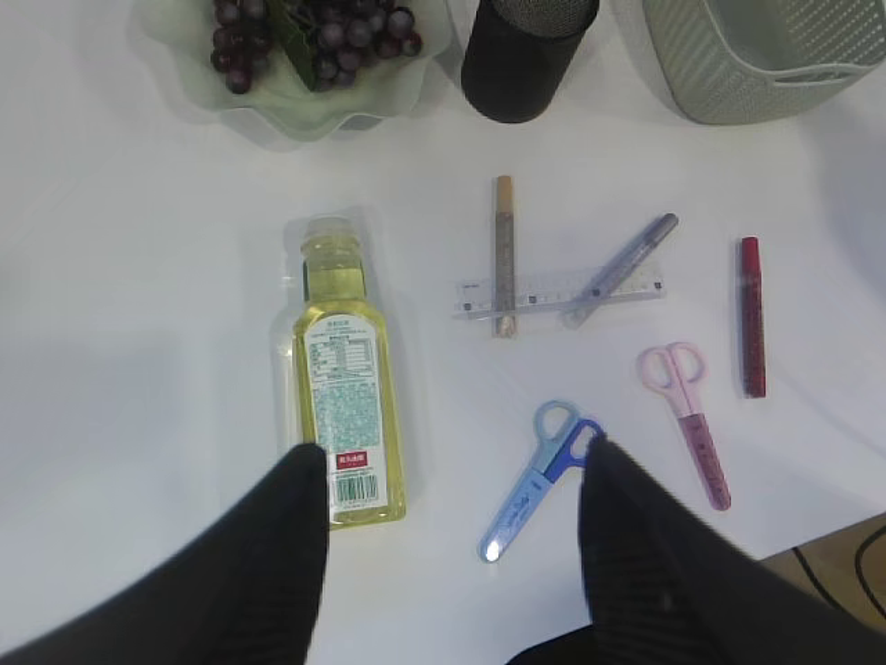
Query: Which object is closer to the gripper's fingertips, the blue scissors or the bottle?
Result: bottle
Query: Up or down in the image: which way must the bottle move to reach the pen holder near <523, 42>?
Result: up
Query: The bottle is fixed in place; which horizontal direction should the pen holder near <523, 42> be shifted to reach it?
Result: left
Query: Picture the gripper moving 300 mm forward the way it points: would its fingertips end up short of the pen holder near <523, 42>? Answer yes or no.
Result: yes
